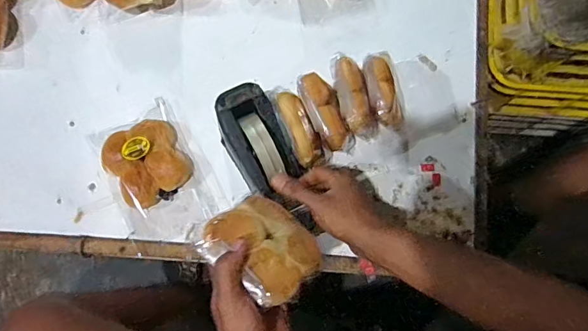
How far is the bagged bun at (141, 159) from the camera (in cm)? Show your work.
Endpoints: (130, 127), (168, 199)
Real span ~ 11.8 cm
Span in the image = sqrt((168 - 130)**2 + (199 - 127)**2) = 81 px
Focal length ~ 440 px
Depth = focal length * real span / span in the image = 440 * 11.8 / 81 = 64.1 cm
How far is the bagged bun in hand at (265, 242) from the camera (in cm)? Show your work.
Endpoints: (208, 220), (293, 300)
Real span ~ 11.6 cm
Span in the image = sqrt((293 - 208)**2 + (300 - 220)**2) = 117 px
Depth = focal length * real span / span in the image = 440 * 11.6 / 117 = 43.6 cm
